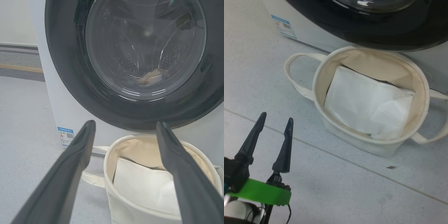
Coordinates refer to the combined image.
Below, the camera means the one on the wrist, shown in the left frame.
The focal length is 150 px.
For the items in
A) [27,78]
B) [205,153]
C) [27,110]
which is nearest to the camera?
[205,153]

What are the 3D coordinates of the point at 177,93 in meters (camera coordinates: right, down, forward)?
(0.173, -0.048, 0.388)

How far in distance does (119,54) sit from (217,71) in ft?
0.810

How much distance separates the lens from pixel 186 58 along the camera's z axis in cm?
35.2

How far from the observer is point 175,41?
348 millimetres

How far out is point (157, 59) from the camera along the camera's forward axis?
393 mm

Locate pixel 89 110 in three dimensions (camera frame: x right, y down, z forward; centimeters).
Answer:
(-6.7, -0.6, 46.7)

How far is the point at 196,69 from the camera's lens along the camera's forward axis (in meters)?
0.342

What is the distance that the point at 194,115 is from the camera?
38.1 cm

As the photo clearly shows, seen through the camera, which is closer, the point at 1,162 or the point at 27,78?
the point at 1,162

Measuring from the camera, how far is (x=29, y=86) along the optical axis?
1.263 meters

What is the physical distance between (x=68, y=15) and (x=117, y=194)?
411 mm

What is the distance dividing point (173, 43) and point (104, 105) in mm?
243

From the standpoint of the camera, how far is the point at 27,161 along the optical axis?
689mm

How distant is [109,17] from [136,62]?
0.129m

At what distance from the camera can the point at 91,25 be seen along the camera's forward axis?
1.241 ft

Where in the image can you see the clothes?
(151, 76)

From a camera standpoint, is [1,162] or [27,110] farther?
[27,110]

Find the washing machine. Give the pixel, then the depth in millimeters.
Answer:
(61,107), 551 millimeters
